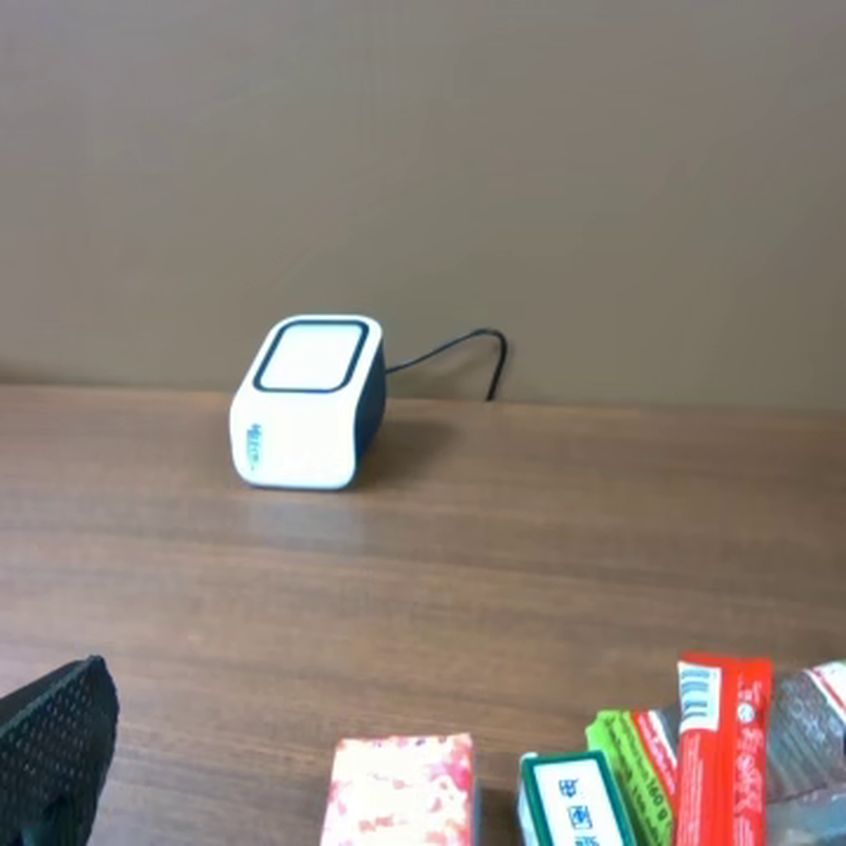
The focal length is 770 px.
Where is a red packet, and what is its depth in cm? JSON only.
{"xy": [720, 682], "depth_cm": 27.4}
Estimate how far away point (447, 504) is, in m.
0.498
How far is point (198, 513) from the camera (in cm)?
50.0
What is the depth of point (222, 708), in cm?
34.7
